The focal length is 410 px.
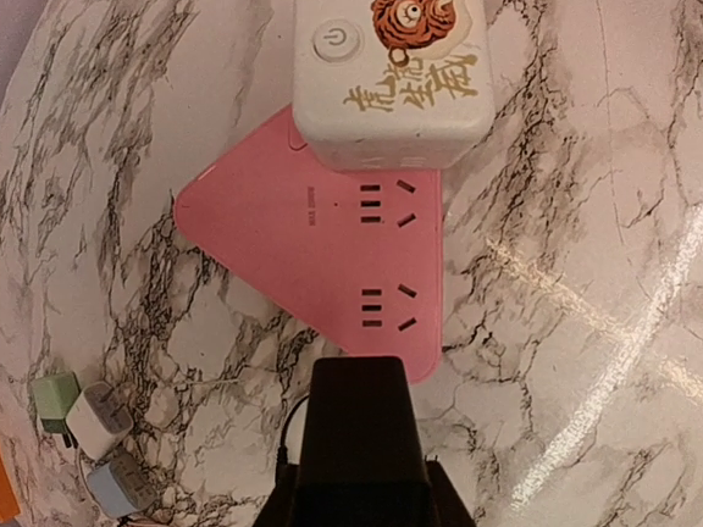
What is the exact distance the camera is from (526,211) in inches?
7.01

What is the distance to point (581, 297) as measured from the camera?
0.567 feet

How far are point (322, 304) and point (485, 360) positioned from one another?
3.29 inches

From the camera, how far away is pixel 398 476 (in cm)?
7.1

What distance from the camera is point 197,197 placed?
168mm

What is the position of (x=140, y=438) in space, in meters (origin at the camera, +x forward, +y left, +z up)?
(0.252, 0.152, -0.125)

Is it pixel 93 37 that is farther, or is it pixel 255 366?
pixel 93 37

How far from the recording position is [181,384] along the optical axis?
23.7cm

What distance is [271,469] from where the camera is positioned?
0.731 ft

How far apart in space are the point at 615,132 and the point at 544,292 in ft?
0.282

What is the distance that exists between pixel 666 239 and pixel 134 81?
330 millimetres

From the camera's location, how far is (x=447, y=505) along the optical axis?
0.230 ft

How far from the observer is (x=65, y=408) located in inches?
9.69

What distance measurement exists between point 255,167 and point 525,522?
0.229m

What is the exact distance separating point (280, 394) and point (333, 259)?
96mm

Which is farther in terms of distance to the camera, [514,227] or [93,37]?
[93,37]

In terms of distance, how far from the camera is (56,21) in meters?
0.265

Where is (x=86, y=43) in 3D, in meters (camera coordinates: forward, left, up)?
(0.252, 0.214, 0.177)

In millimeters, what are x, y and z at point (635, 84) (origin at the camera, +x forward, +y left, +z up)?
(158, -140, 89)

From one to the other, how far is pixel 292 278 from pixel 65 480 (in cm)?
34.3

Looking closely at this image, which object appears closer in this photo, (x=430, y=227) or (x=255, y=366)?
(x=430, y=227)
